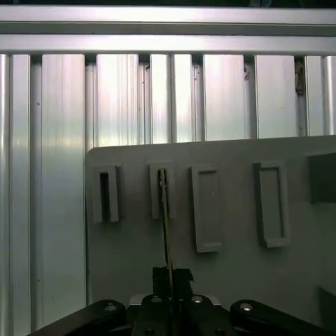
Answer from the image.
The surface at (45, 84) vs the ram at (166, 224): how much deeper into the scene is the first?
1.3 in
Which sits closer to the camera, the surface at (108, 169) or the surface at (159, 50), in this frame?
The surface at (108, 169)
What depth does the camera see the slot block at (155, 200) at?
7.3 in
